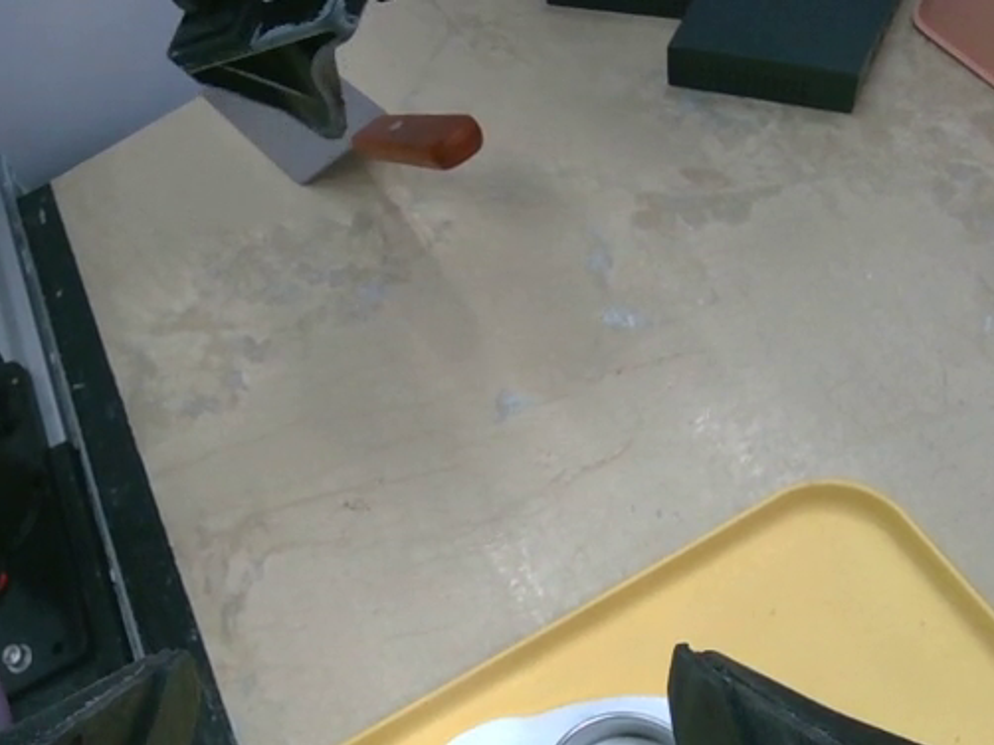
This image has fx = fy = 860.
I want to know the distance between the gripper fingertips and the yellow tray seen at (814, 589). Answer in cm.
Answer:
The gap is 24.4 centimetres.
